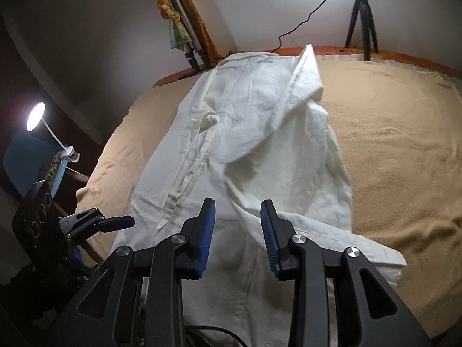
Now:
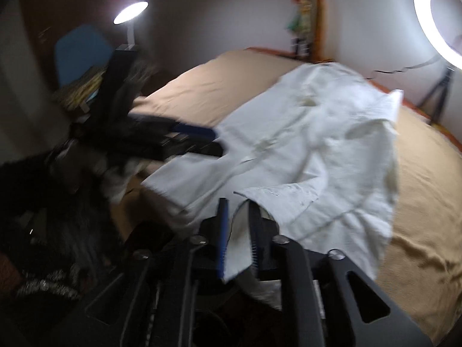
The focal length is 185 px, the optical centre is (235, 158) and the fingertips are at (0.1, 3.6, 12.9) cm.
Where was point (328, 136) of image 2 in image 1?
[240, 154]
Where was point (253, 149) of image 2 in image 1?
[163, 212]
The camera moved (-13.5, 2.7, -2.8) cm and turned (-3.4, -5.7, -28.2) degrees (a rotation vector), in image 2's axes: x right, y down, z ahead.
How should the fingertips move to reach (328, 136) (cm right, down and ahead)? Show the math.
In image 1: (240, 154)
Lens distortion: too large to triangulate
Estimated depth ~ 30.6 cm
Right of the camera ~ 17.0 cm
Down from the camera ~ -3.9 cm
From the fingertips = (right, down, depth) - fingertips = (17.0, -3.9, 30.6) - (0.1, 3.6, 12.9) = (16.9, -7.5, 17.7) cm
Between the fingers? no
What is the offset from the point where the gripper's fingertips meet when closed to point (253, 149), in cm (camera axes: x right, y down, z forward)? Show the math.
In image 1: (163, 212)
Lens distortion: too large to triangulate
Estimated depth ~ 30.2 cm
Right of the camera = (x - centre x) * depth / focal length = (253 - 235) * 30.2 / 185 = 2.9 cm
Down from the camera = (y - centre y) * depth / focal length = (149 - 158) * 30.2 / 185 = -1.5 cm
From the fingertips = (right, down, depth) - fingertips = (2.9, -1.5, 30.2) - (0.1, 3.6, 12.9) = (2.8, -5.1, 17.3) cm
Between the fingers? no
